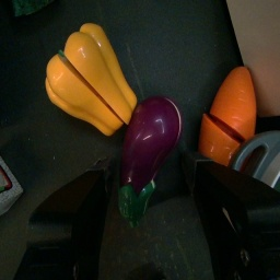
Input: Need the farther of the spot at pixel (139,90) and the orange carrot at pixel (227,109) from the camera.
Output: The spot at pixel (139,90)
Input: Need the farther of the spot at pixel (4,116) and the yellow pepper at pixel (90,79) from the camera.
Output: The spot at pixel (4,116)
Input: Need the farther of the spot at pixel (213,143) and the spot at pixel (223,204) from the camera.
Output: The spot at pixel (213,143)
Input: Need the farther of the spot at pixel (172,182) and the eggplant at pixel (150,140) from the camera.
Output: The spot at pixel (172,182)
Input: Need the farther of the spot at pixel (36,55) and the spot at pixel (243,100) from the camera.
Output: The spot at pixel (36,55)
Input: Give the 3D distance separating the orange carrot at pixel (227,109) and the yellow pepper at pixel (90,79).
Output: 10.0 centimetres
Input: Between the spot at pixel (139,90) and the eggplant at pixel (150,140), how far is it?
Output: 4.8 centimetres
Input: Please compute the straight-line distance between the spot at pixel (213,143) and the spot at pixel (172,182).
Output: 4.7 centimetres
